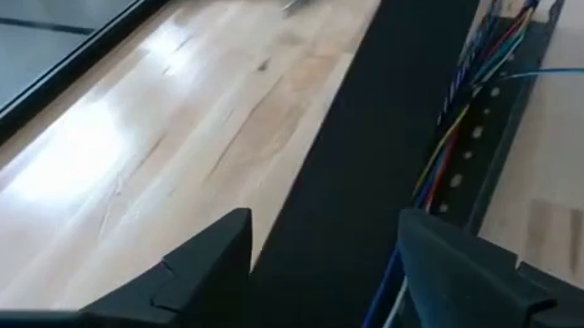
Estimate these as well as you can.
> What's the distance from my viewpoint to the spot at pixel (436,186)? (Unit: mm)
284 millimeters from the camera.
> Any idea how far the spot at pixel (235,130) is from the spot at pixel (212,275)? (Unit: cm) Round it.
The distance is about 30 centimeters.
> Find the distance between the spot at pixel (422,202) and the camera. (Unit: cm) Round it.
Around 27 centimeters.
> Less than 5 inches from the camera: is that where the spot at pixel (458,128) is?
No.
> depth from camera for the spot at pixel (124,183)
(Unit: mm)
340 millimeters, roughly.
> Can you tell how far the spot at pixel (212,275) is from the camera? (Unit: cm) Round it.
The depth is 7 centimeters.
